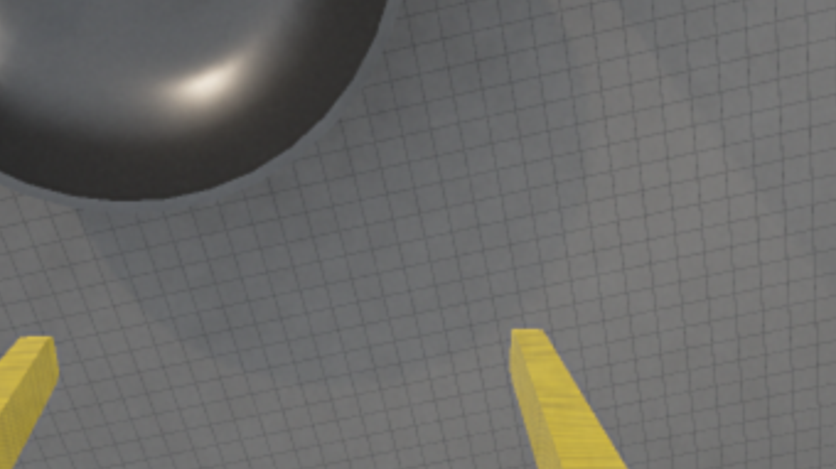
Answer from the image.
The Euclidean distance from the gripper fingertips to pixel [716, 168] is 7.1 inches.
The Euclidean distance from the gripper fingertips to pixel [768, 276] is 7.9 inches.
